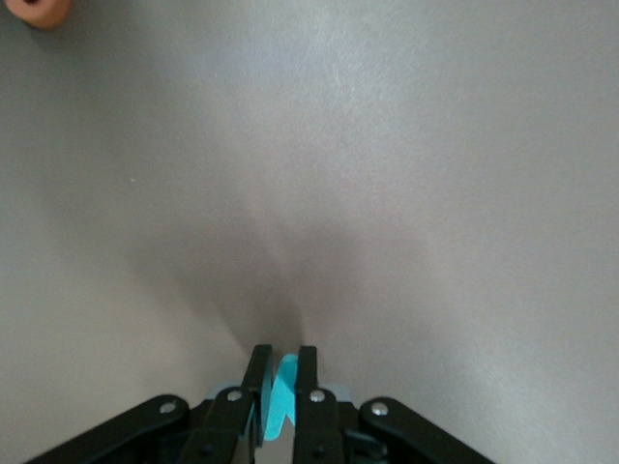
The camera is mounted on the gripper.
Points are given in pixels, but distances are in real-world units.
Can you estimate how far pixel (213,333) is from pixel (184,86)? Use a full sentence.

Measured point to point, pixel (184,86) and pixel (213,333) are 11.3 cm apart.

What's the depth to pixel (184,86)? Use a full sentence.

The distance from the camera to pixel (184,86) is 16.6 cm.

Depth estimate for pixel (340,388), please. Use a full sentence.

The distance between the lens and pixel (340,388) is 16.4 cm.

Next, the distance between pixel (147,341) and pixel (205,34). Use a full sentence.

The direct distance between pixel (147,341) and pixel (205,34) works out to 14.4 cm.

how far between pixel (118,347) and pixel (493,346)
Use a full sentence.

Taking depth into account, pixel (118,347) and pixel (493,346) are 17.6 cm apart.

